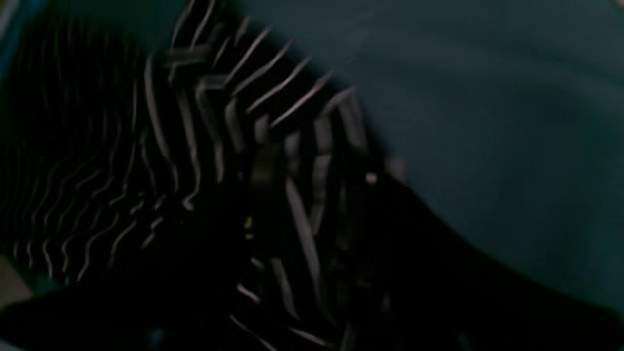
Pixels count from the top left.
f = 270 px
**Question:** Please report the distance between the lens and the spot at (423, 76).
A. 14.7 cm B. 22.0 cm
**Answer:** B

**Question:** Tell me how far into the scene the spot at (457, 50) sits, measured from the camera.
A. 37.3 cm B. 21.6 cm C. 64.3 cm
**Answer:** B

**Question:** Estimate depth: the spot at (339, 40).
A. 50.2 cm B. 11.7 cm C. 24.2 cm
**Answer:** C

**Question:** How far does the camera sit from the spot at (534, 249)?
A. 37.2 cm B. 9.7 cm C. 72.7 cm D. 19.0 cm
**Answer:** D

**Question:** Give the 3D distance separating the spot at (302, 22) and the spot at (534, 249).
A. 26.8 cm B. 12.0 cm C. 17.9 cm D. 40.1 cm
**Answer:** A

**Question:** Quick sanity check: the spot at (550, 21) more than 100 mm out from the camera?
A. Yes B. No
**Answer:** A

